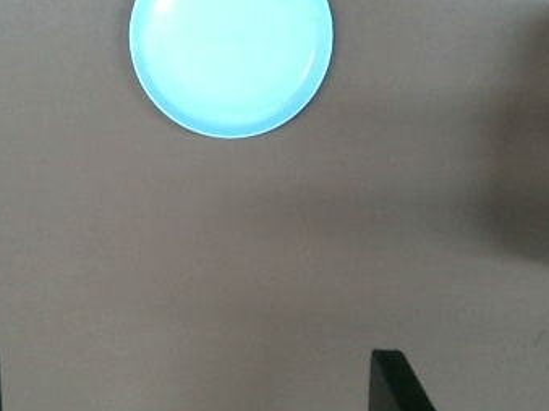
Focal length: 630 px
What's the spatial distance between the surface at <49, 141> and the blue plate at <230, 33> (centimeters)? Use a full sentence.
The vector from the surface at <49, 141> to the blue plate at <230, 33> has a length of 20.3 centimeters.
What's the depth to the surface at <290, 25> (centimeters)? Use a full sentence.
From the viewpoint of this photo, the surface at <290, 25> is 57.4 centimeters away.
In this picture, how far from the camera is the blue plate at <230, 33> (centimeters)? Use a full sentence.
The camera is separated from the blue plate at <230, 33> by 57.3 centimeters.
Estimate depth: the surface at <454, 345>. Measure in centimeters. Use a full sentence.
The surface at <454, 345> lies at roughly 68.8 centimeters from the camera.
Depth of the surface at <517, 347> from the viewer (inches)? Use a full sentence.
From the viewpoint of this photo, the surface at <517, 347> is 27.4 inches away.
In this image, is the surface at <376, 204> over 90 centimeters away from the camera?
No
